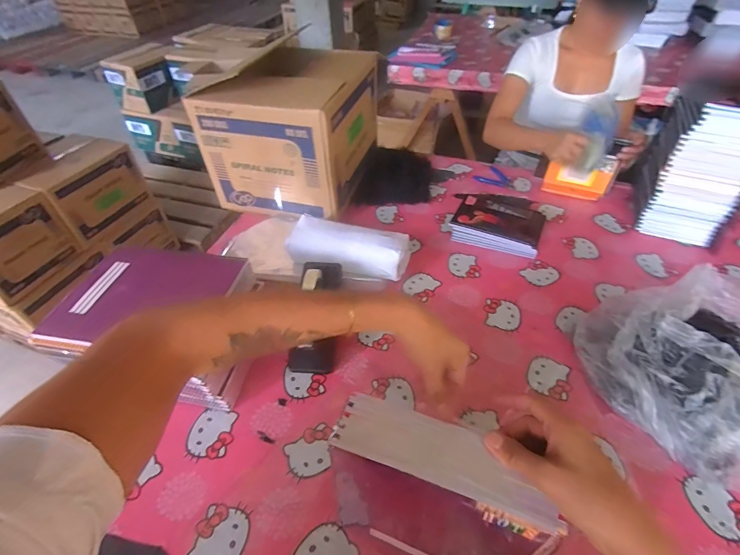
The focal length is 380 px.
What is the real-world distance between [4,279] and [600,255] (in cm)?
202.2

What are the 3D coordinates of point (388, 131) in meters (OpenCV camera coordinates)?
(0.123, -0.976, 2.514)

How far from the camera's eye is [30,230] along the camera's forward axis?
147.3 centimetres

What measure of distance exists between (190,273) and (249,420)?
29.8cm

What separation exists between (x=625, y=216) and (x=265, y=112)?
0.97 m

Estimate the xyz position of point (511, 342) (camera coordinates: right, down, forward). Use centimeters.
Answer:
(27.4, 12.6, 72.7)

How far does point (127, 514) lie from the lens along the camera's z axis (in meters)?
0.53

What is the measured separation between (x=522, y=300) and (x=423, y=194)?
0.44m

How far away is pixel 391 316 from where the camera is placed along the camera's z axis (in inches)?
15.42

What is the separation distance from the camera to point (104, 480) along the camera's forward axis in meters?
0.22

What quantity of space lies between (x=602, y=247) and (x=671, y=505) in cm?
58.3

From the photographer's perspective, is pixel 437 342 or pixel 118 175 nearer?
pixel 437 342

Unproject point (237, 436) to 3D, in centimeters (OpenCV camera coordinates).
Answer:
(-21.5, 25.8, 61.0)

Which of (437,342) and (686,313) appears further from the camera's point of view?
(686,313)

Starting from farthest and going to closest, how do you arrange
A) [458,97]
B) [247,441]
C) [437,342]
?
[458,97] > [247,441] > [437,342]

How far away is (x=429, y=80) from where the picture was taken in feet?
6.81

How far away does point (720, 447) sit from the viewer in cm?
55.4

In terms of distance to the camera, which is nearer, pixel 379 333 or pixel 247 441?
pixel 247 441

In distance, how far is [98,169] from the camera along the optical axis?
1691mm

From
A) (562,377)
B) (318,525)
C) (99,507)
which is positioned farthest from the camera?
(562,377)

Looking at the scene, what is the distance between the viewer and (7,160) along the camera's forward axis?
1.55 meters

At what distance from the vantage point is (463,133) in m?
2.25

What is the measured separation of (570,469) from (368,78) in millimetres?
1060
